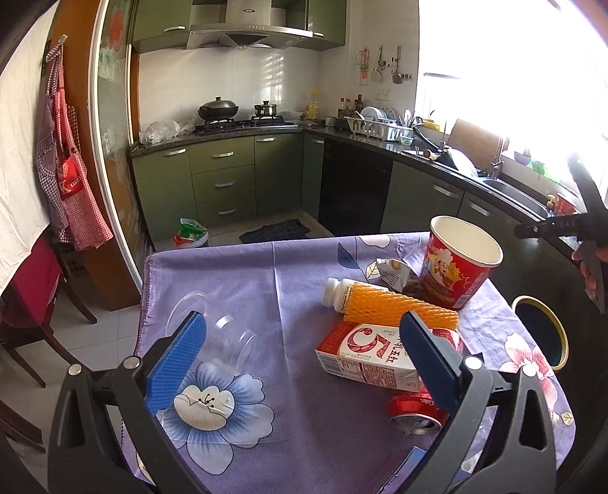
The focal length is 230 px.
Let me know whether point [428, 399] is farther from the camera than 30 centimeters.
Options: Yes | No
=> No
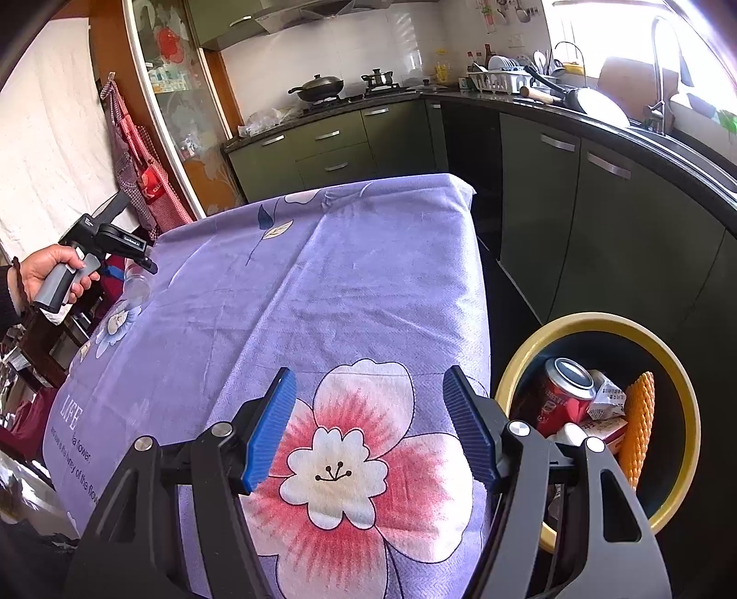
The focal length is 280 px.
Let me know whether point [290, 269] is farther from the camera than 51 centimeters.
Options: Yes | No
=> No
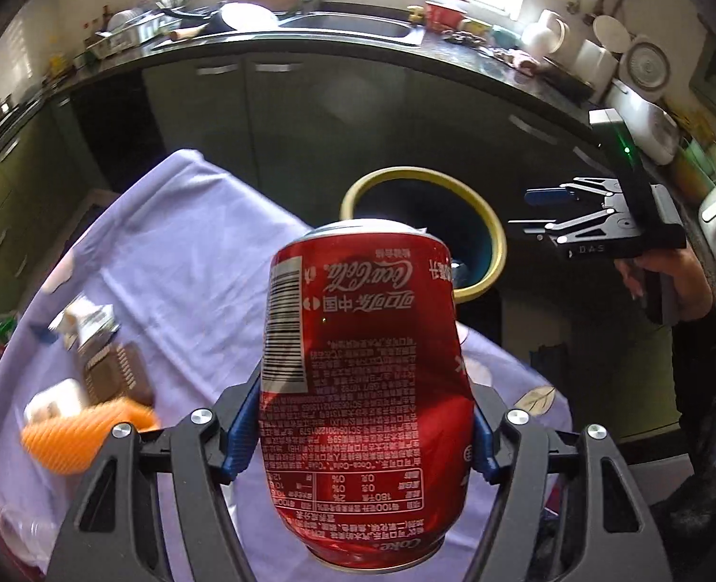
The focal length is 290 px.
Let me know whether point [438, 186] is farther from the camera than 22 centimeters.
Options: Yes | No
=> Yes
